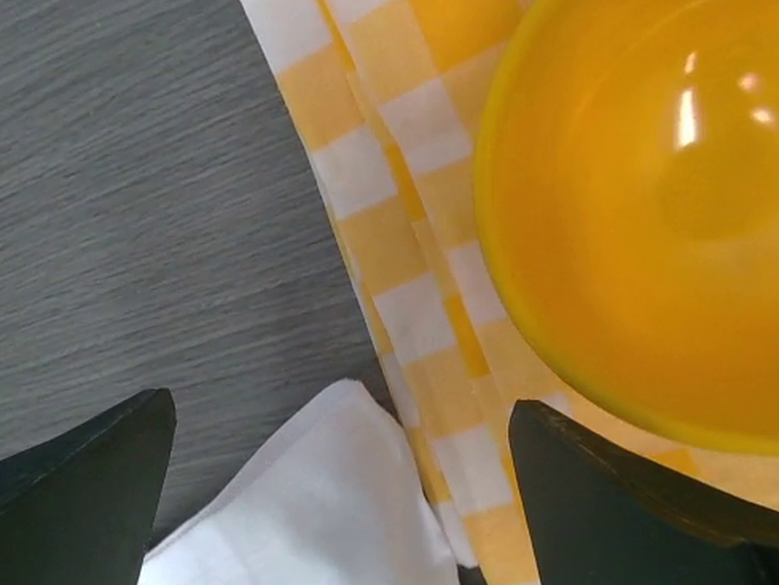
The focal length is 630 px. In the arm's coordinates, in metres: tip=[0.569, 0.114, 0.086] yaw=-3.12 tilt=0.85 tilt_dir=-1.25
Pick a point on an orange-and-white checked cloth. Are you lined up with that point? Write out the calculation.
Orange-and-white checked cloth: at (384, 45)
Spot straight below the gripper: (397, 379)
Offset right in the image ≈ 0.000 m
Offset up in the image ≈ 0.100 m
Image right, in the arm's axes = (cos(yaw), sin(yaw)) = (cos(-3.12), sin(-3.12)) = (-1.000, -0.022)
Image up, in the arm's axes = (-sin(yaw), cos(yaw)) = (0.022, -1.000)
Move = offset right × image right + offset up × image up = 0.000 × (-1.000, -0.022) + 0.100 × (0.022, -1.000) = (0.002, -0.100) m
Goal = tip + move = (0.569, 0.114) + (0.002, -0.100) = (0.571, 0.014) m
Length of the move = √(0.002² + (-0.100)²) = 0.100 m
Lined up (within 0.02 m)? 0.100 ≥ 0.02, so no
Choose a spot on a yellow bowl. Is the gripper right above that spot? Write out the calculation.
Yellow bowl: at (668, 157)
Spot straight below the gripper: (397, 379)
Offset right in the image ≈ 0.075 m
Offset up in the image ≈ 0.063 m
Image right, in the arm's axes = (cos(yaw), sin(yaw)) = (cos(-3.12), sin(-3.12)) = (-1.000, -0.022)
Image up, in the arm's axes = (-sin(yaw), cos(yaw)) = (0.022, -1.000)
Move = offset right × image right + offset up × image up = 0.075 × (-1.000, -0.022) + 0.063 × (0.022, -1.000) = (-0.074, -0.065) m
Goal = tip + move = (0.569, 0.114) + (-0.074, -0.065) = (0.495, 0.049) m
Length of the move = √((-0.074)² + (-0.065)²) = 0.098 m
Lined up (within 0.02 m)? 0.098 ≥ 0.02, so no
